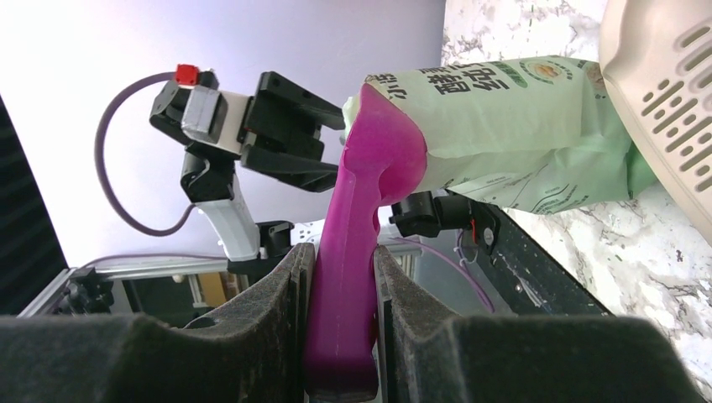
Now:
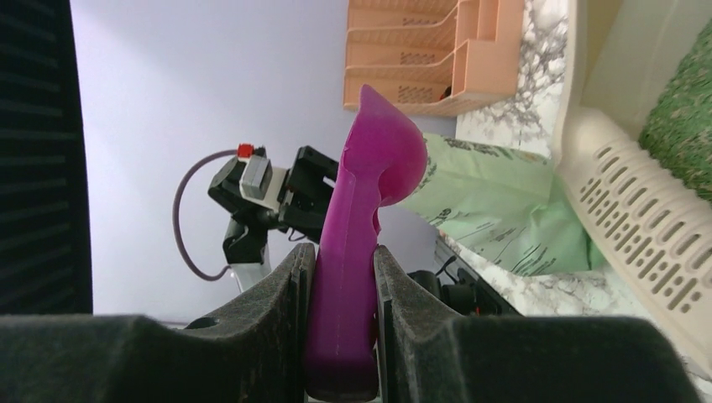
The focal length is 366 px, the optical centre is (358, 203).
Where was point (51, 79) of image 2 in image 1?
out of view
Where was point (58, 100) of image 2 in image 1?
out of view
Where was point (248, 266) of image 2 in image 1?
[217, 203]
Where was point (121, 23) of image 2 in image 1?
out of view
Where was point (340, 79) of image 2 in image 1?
out of view
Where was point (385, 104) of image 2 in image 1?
moved
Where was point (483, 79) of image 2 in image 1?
out of view
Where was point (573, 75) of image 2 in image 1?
out of view
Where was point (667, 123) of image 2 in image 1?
out of view
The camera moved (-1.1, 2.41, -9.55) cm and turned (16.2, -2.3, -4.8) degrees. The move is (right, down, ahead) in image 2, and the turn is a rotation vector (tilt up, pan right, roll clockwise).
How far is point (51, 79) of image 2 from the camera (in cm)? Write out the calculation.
Same point in image 1: out of view, so can't triangulate
Depth by eye ~ 238.0 cm
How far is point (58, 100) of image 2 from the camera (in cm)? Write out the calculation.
Same point in image 1: out of view, so can't triangulate
Depth by eye ~ 244.8 cm
